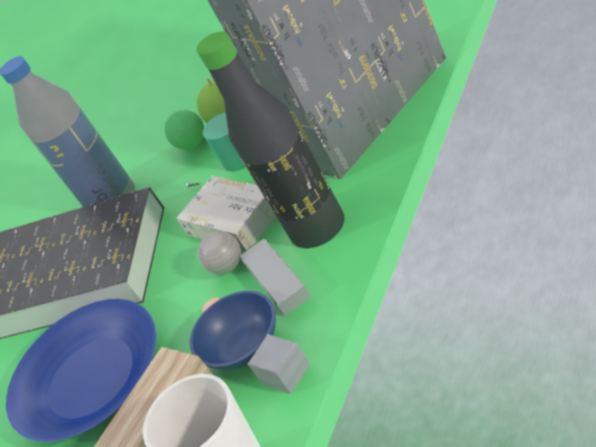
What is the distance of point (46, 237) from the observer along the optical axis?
1.081 m

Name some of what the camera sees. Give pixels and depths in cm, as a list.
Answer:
- ball (183, 129): 111.6 cm
- block (279, 363): 80.7 cm

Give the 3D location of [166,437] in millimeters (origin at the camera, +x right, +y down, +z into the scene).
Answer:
(-102, 166, 749)

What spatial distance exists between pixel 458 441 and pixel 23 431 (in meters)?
0.767

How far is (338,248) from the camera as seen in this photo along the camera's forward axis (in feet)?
3.034

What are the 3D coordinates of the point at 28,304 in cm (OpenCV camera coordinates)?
(-28.1, 8.4, 100.7)

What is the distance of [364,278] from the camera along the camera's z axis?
2.894 ft

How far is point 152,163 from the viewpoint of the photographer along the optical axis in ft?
3.813

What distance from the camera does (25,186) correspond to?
1.246m

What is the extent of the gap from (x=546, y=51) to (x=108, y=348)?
1.373 metres

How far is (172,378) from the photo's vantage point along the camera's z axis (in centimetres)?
82.6

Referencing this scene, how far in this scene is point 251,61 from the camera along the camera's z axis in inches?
36.63

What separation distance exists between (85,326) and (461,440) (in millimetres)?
705

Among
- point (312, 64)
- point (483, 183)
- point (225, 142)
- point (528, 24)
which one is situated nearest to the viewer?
point (312, 64)

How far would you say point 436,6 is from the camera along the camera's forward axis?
1.147m

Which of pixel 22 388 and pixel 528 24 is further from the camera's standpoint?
pixel 528 24

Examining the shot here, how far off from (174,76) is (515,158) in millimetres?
803

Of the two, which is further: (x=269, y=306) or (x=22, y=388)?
(x=22, y=388)
